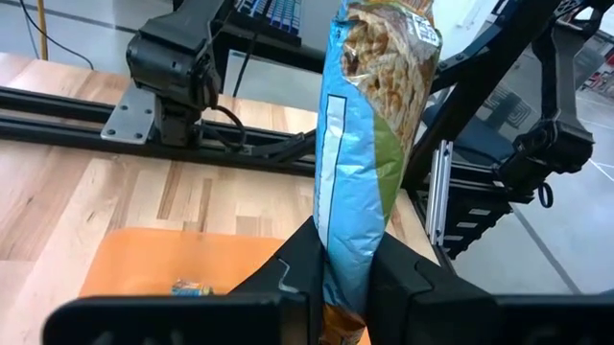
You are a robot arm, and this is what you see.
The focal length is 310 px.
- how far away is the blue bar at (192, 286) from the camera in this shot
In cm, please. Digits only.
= 27.7
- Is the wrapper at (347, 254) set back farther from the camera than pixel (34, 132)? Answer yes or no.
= no
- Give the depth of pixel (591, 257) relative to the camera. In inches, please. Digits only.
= 70.5
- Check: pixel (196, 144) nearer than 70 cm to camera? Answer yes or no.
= yes
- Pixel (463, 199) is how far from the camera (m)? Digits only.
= 0.538
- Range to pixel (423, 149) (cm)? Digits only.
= 46.2
